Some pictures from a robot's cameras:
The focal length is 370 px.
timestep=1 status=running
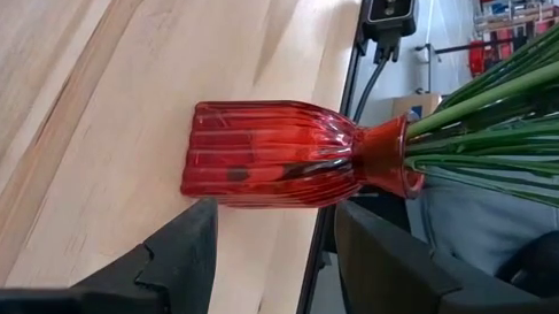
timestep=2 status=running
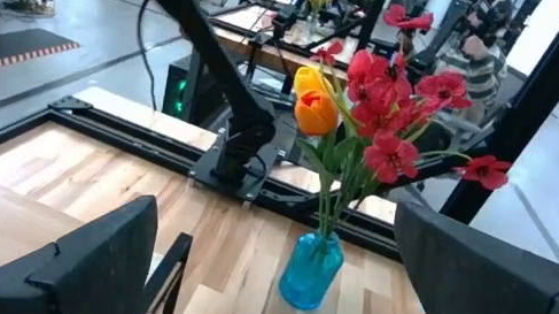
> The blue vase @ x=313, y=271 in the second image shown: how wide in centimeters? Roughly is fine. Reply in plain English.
The real-world width of the blue vase @ x=313, y=271 in the second image shown is close to 6 centimetres.
